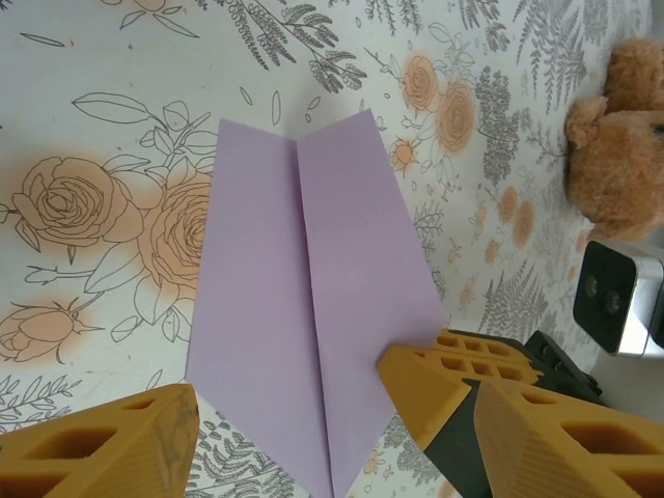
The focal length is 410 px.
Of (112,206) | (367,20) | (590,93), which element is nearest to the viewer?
(112,206)

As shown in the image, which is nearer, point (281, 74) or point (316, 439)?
point (281, 74)

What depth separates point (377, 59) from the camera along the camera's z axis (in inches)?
7.51

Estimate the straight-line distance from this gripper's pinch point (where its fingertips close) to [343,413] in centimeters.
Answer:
11.8

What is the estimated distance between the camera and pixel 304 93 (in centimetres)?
16.7

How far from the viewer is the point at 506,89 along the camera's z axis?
278mm

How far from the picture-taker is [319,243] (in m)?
0.18

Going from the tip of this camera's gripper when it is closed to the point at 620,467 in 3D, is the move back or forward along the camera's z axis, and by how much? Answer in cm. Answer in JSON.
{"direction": "back", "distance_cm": 3.6}

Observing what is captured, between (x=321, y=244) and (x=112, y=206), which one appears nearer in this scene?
(x=112, y=206)

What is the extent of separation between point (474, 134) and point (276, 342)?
0.18 m

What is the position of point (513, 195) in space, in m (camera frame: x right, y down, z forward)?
(0.146, -0.042, 0.320)

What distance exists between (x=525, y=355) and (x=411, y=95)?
140 mm

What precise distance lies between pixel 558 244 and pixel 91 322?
0.43 m

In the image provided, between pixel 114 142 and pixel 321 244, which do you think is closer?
pixel 114 142

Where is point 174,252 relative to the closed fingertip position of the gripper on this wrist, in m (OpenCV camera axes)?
(-0.056, -0.034, 0.050)

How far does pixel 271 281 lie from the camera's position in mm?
175

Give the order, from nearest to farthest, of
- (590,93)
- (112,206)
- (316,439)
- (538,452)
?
(538,452) → (112,206) → (316,439) → (590,93)

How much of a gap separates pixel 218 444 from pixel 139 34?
0.517 feet

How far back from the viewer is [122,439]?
67 millimetres

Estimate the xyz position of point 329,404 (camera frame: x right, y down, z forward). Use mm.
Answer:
(1, 77, 202)

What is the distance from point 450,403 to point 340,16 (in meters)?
0.16

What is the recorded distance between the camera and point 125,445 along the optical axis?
65 millimetres

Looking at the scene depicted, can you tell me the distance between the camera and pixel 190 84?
0.14 metres

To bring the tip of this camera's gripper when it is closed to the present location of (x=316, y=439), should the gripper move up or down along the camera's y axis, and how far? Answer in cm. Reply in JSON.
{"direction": "down", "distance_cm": 6.7}

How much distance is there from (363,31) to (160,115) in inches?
4.00

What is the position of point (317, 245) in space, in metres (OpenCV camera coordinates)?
(-0.004, -0.002, 0.176)

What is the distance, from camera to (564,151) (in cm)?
37.8
